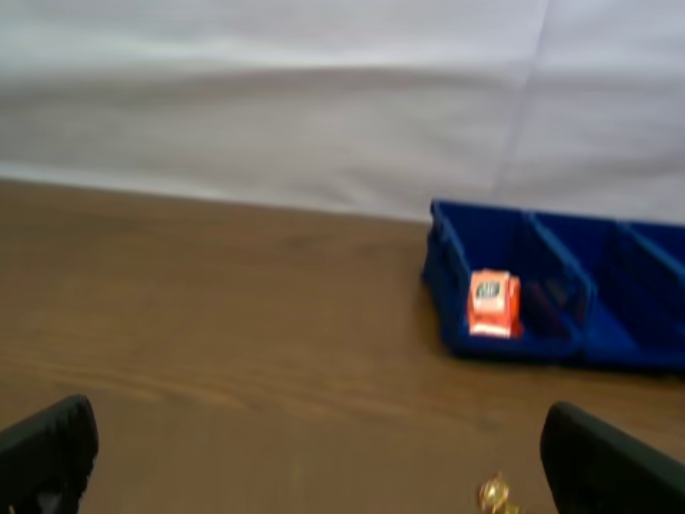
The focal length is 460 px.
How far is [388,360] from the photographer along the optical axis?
0.383m

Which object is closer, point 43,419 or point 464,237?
point 43,419

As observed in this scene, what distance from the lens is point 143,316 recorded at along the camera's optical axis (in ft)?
1.276

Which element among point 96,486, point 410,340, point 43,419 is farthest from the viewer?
point 410,340

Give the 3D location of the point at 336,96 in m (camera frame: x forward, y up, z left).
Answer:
(0.541, 0.187, 0.008)

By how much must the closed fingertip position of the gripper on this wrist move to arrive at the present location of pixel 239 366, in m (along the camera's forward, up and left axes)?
(0.257, -0.048, 0.074)

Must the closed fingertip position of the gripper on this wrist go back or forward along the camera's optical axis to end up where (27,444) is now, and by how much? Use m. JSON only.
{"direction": "back", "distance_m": 0.021}

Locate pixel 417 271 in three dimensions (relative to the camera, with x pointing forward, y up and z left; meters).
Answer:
(0.515, -0.016, -0.081)

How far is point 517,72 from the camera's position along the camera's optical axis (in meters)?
0.526

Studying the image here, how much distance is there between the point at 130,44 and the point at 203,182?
0.584 feet

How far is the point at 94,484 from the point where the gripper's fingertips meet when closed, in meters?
0.229

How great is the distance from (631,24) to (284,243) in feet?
1.438

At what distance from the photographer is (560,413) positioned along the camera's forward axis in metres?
0.091

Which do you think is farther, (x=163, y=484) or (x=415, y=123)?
(x=415, y=123)

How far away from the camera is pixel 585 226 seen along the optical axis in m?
0.491

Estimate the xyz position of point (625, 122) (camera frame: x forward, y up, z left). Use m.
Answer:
(0.558, 0.157, -0.328)

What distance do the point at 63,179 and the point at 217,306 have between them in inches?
13.82

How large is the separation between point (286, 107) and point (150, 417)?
383 mm

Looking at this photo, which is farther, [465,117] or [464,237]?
[465,117]

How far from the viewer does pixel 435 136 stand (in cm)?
56.2

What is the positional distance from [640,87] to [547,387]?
1.234 feet

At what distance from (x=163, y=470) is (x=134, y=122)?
44.1 centimetres

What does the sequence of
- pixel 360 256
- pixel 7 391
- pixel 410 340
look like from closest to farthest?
pixel 7 391, pixel 410 340, pixel 360 256

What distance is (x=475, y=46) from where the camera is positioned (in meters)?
0.513

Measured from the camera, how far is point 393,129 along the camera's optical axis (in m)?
0.557

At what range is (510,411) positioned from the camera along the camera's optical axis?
0.350m

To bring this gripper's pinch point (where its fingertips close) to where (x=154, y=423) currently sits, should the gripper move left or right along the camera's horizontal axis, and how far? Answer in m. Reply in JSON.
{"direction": "left", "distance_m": 0.117}
